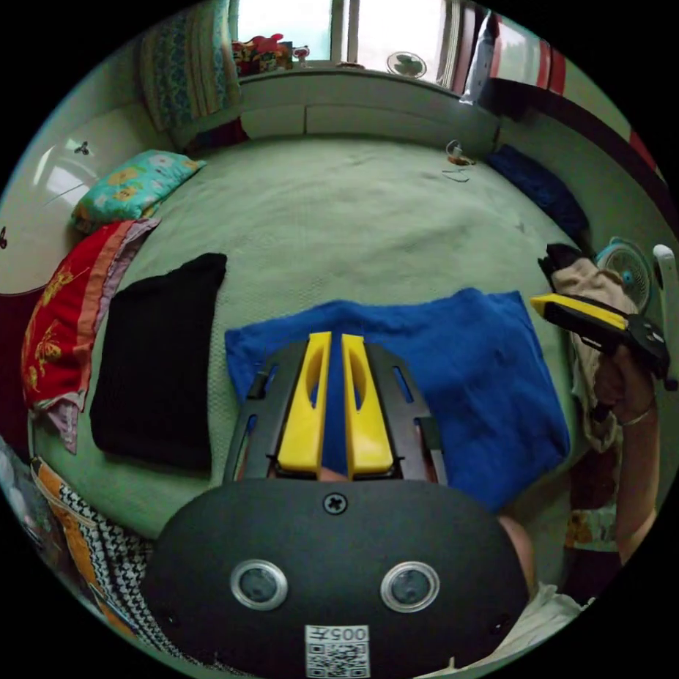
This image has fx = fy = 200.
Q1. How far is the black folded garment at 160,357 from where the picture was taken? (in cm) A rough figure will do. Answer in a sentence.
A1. From where the picture was taken, the black folded garment at 160,357 is about 28 cm away.

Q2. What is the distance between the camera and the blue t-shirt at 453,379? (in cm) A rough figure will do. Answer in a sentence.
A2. The range from the camera to the blue t-shirt at 453,379 is 30 cm.

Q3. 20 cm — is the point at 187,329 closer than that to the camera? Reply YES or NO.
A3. NO

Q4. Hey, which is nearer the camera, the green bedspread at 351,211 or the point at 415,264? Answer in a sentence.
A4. Between the point at 415,264 and the green bedspread at 351,211, the nearer to the camera turns out to be the point at 415,264.

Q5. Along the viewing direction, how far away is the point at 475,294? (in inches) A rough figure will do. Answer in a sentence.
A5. The z-distance from the camera to the point at 475,294 is 14 in.

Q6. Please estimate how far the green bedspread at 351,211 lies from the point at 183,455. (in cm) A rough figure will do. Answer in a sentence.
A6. The green bedspread at 351,211 and the point at 183,455 sit about 65 cm from each other.

